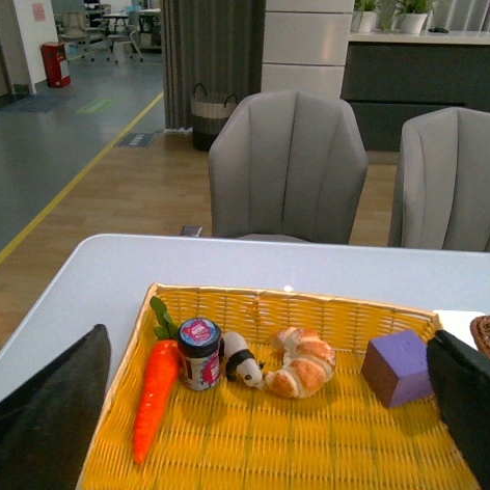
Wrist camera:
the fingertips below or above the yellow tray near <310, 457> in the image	above
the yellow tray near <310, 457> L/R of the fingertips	right
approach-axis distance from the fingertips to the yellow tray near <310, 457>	0.188 m
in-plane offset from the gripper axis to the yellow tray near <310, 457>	right 0.079 m; down 0.327 m
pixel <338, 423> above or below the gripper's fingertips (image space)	below
